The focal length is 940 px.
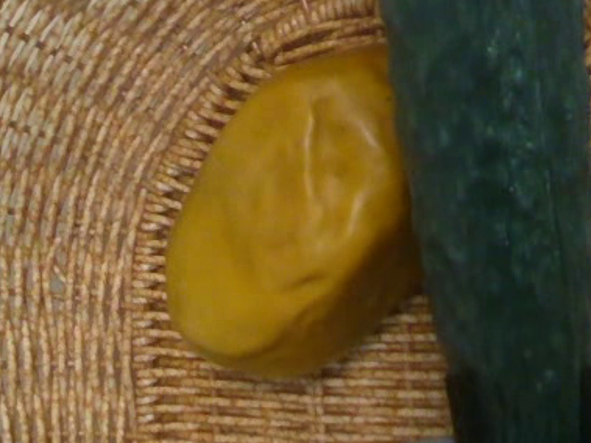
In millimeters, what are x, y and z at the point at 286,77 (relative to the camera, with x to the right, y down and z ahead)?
(-2, -33, 217)

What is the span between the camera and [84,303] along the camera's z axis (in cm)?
28.9

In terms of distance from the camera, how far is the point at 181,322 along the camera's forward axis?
223 millimetres

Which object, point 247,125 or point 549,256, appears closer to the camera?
point 549,256

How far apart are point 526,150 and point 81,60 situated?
0.152m

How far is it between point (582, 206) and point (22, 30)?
0.534 ft

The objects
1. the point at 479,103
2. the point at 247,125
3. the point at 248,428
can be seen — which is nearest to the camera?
the point at 479,103

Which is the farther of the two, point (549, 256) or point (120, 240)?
point (120, 240)

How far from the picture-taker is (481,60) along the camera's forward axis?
162 mm

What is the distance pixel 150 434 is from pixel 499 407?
143 millimetres

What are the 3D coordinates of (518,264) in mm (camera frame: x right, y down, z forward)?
(40, 8, 167)

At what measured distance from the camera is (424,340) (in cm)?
25.1

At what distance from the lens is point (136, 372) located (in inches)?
11.39

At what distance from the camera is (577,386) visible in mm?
172

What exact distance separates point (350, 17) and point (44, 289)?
0.120 m

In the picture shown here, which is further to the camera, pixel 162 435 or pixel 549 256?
pixel 162 435

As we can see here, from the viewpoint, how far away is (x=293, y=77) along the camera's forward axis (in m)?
0.215

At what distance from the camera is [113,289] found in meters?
0.291

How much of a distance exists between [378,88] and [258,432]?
117 mm

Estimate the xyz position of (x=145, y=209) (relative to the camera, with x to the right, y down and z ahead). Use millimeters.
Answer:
(-45, -3, 290)

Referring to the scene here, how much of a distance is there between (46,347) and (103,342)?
16mm

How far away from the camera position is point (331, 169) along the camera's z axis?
20.3cm

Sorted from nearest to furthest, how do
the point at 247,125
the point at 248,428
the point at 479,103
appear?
the point at 479,103
the point at 247,125
the point at 248,428
